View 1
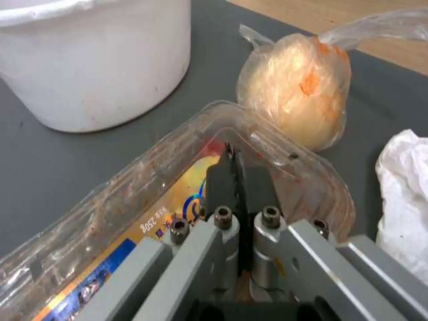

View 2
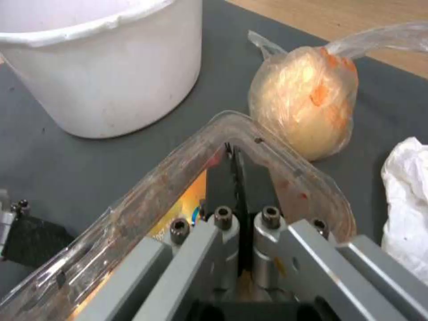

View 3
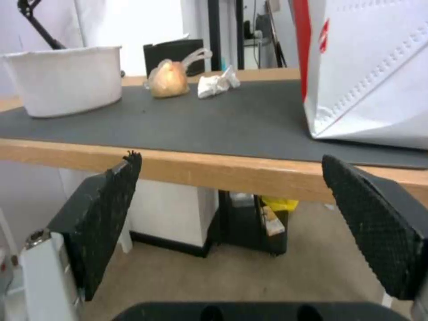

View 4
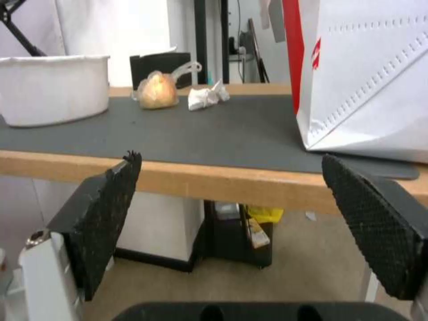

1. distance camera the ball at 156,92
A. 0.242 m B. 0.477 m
B
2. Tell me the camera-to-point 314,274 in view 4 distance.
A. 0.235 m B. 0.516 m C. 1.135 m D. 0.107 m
C
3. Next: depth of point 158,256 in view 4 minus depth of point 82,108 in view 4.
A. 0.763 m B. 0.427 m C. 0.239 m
A
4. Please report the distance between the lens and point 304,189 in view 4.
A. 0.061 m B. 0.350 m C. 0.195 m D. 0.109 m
C
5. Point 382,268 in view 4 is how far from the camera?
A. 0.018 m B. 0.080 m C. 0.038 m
B
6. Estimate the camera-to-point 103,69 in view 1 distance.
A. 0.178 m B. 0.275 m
A
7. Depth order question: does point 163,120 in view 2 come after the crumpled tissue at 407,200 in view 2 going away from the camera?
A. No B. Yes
B
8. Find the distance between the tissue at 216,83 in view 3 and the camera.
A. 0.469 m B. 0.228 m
A
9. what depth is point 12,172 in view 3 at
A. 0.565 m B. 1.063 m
B
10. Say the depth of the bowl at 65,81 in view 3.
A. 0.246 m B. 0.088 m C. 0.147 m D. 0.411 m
D
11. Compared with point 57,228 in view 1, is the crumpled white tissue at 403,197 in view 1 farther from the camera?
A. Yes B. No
B
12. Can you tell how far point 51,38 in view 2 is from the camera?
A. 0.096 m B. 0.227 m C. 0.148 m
C
